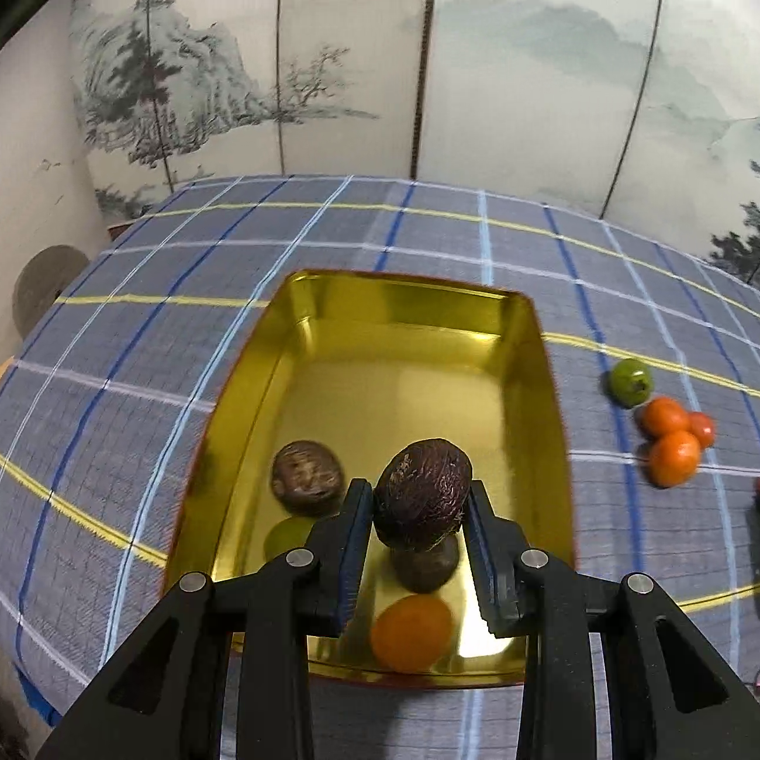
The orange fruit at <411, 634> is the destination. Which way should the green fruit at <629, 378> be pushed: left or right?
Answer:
Left
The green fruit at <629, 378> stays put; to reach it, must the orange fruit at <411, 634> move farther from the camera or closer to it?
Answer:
Farther
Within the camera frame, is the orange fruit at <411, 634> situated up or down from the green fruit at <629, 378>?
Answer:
Down
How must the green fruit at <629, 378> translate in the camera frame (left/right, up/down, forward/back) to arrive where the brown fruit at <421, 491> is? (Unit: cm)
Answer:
Left 15.6 centimetres, down 4.2 centimetres, back 12.4 centimetres
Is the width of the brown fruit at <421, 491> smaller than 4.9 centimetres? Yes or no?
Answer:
Yes
